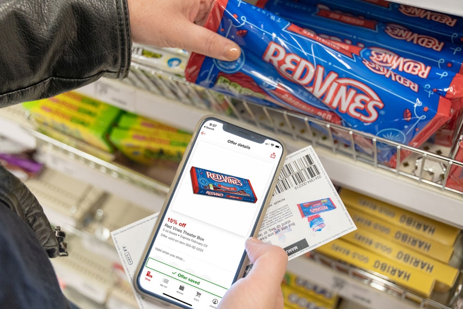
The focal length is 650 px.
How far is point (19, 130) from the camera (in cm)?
91.6
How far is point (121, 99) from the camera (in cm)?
74.0
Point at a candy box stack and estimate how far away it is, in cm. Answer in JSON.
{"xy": [75, 118], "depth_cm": 86.2}
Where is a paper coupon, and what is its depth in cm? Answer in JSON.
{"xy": [304, 207], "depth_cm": 61.2}
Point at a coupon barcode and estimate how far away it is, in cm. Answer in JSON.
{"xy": [296, 173], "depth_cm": 62.3}
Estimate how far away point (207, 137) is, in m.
0.64
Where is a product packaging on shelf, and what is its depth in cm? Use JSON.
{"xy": [380, 265], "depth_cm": 68.8}
